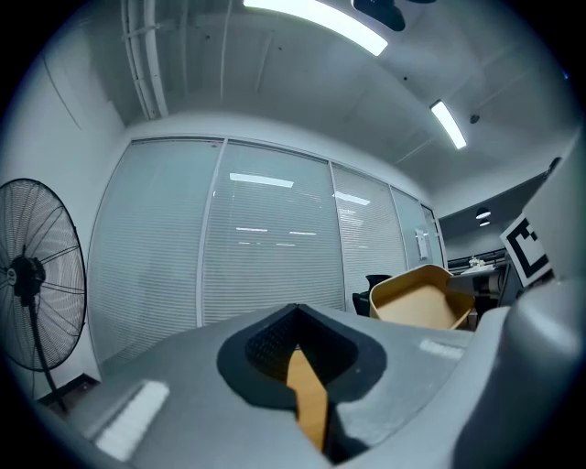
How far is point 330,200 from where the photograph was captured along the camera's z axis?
1.233m

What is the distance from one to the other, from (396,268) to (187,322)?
193.3cm

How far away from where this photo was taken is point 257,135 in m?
1.159

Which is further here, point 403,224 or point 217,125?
point 403,224

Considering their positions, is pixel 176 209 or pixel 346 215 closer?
pixel 176 209

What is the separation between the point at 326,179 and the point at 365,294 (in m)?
1.061

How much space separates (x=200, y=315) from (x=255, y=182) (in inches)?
39.82

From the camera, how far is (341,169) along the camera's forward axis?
4.598ft

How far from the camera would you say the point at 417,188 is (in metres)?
2.189

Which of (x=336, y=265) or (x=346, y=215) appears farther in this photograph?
(x=346, y=215)

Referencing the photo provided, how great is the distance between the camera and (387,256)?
4.340ft

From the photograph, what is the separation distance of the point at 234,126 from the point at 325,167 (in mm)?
1014

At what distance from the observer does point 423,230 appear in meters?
1.847

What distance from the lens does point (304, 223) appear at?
1081mm

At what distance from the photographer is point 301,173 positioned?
47.35 inches

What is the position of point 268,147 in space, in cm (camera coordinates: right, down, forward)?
(-24.3, -85.3, 115.9)

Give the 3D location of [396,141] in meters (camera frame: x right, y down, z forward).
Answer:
(1.932, -1.832, 1.977)
